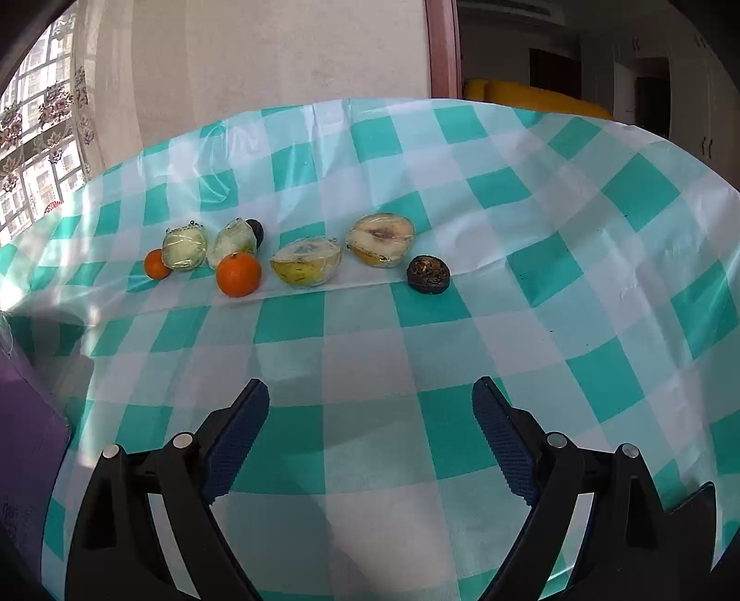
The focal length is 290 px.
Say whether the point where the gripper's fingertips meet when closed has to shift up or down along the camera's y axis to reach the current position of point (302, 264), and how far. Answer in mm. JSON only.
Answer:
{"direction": "up", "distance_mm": 71}

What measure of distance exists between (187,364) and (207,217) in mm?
223

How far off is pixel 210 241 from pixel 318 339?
23.0 centimetres

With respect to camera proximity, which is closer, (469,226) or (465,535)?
(465,535)

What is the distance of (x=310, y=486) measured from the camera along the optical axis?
0.408 ft

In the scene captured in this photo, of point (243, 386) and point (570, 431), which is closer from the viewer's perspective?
point (570, 431)

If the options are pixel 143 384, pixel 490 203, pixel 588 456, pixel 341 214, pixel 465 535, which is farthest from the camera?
pixel 341 214

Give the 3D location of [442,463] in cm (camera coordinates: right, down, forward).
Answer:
(3.7, 8.2, 13.0)

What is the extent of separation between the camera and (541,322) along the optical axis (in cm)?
20.0

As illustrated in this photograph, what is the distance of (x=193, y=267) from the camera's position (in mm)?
293

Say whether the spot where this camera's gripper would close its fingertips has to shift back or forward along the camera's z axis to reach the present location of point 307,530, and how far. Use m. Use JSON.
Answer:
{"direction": "back", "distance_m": 0.023}

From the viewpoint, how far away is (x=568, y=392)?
0.151 m

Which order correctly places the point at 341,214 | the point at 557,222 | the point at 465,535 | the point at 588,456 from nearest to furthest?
1. the point at 588,456
2. the point at 465,535
3. the point at 557,222
4. the point at 341,214

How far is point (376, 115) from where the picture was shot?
0.294m

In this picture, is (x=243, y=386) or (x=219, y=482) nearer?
(x=219, y=482)

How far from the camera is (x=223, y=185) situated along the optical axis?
31.8 centimetres

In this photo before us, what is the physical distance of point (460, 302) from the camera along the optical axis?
0.224 m

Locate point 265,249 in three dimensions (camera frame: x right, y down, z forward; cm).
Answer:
(-12.4, -6.7, 31.1)

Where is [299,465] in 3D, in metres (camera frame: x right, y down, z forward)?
(-0.039, 0.085, 0.134)

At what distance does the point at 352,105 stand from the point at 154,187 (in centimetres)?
30.2

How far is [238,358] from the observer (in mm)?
194

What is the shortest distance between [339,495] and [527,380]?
0.134 metres

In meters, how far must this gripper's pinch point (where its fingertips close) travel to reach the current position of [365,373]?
0.051

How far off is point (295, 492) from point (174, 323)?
20.1 cm

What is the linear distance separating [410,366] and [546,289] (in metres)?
0.132

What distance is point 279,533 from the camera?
0.103 meters

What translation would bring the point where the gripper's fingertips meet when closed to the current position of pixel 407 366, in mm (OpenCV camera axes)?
(21, 2, 52)
